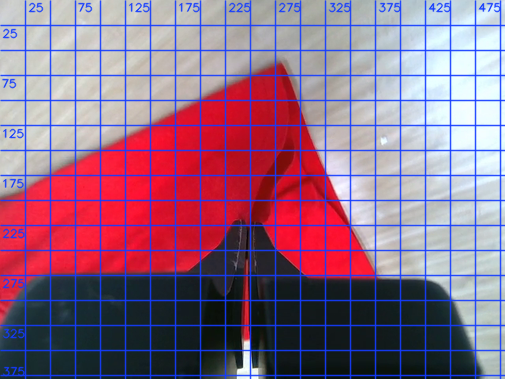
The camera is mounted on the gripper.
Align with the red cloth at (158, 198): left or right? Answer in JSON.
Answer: {"value": "left"}
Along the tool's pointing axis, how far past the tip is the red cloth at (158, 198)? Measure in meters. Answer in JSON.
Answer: {"value_m": 0.085}
